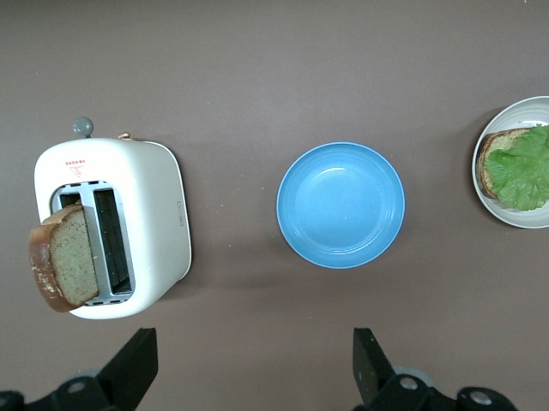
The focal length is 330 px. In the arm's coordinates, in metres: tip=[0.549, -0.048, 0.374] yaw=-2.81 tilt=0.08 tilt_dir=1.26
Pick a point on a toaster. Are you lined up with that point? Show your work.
Toaster: at (124, 179)
Where the gripper would land: (282, 212)
Error right in the image ≈ -0.178 m
Error up in the image ≈ 0.066 m
Image right, in the arm's axes = (cos(yaw), sin(yaw)) = (cos(-2.81), sin(-2.81)) = (-0.946, -0.326)
Image up, in the arm's axes = (-sin(yaw), cos(yaw)) = (0.326, -0.946)
Move = error right * image right + error up * image up = -0.178 * (-0.946, -0.326) + 0.066 * (0.326, -0.946) = (0.190, -0.004) m
Target = tip + move = (0.549, -0.048) + (0.190, -0.004) = (0.739, -0.052) m
Length of the move = sqrt(0.190^2 + (-0.004)^2) = 0.190 m
Lined up (within 0.02 m)? 0.190 >= 0.02, so no
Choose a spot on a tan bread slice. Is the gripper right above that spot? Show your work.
Tan bread slice: at (62, 260)
Where the gripper would land: (282, 212)
Error right in the image ≈ -0.223 m
Error up in the image ≈ -0.015 m
Image right, in the arm's axes = (cos(yaw), sin(yaw)) = (cos(-2.81), sin(-2.81)) = (-0.946, -0.326)
Image up, in the arm's axes = (-sin(yaw), cos(yaw)) = (0.326, -0.946)
Move = error right * image right + error up * image up = -0.223 * (-0.946, -0.326) + (-0.015) * (0.326, -0.946) = (0.206, 0.087) m
Target = tip + move = (0.549, -0.048) + (0.206, 0.087) = (0.755, 0.039) m
Length of the move = sqrt(0.206^2 + 0.087^2) = 0.224 m
Lined up (within 0.02 m)? 0.224 >= 0.02, so no
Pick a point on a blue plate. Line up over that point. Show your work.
Blue plate: at (340, 200)
Where the gripper would land: (282, 212)
Error right in the image ≈ 0.092 m
Error up in the image ≈ 0.016 m
Image right, in the arm's axes = (cos(yaw), sin(yaw)) = (cos(-2.81), sin(-2.81)) = (-0.946, -0.326)
Image up, in the arm's axes = (-sin(yaw), cos(yaw)) = (0.326, -0.946)
Move = error right * image right + error up * image up = 0.092 * (-0.946, -0.326) + 0.016 * (0.326, -0.946) = (-0.082, -0.045) m
Target = tip + move = (0.549, -0.048) + (-0.082, -0.045) = (0.467, -0.093) m
Length of the move = sqrt((-0.082)^2 + (-0.045)^2) = 0.094 m
Already lined up (within 0.02 m)? 0.094 >= 0.02, so no
